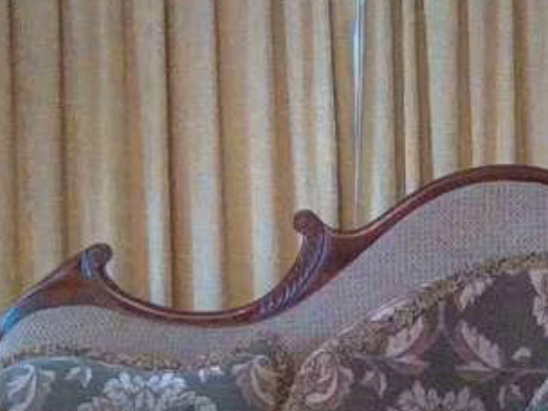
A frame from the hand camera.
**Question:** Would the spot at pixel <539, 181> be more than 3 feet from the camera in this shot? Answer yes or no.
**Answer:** yes

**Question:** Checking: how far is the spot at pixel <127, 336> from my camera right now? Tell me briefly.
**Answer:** Estimated at 6.0 feet.

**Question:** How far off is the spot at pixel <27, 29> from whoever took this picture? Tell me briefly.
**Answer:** Looks like 8.1 feet.

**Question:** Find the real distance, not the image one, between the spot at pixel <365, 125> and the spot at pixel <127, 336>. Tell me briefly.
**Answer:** approx 3.4 feet

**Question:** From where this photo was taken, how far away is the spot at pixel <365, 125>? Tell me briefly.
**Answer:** Roughly 7.6 feet from the viewpoint.

